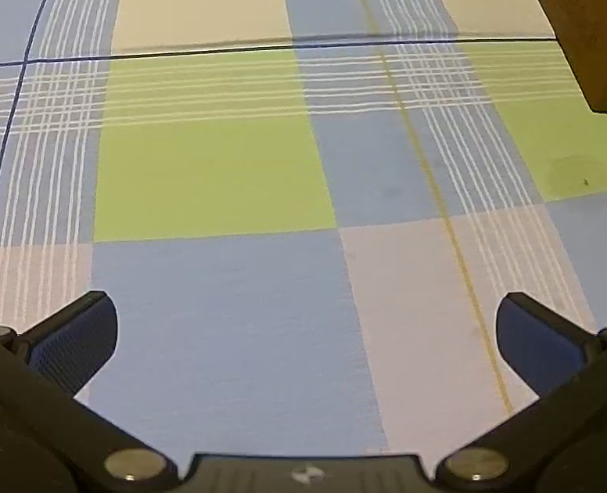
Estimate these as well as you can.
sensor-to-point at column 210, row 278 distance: 33 cm.
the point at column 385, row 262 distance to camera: 35 cm.
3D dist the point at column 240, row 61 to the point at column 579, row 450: 41 cm.
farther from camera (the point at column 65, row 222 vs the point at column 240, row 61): The point at column 240, row 61.
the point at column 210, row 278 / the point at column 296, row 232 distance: 6 cm.
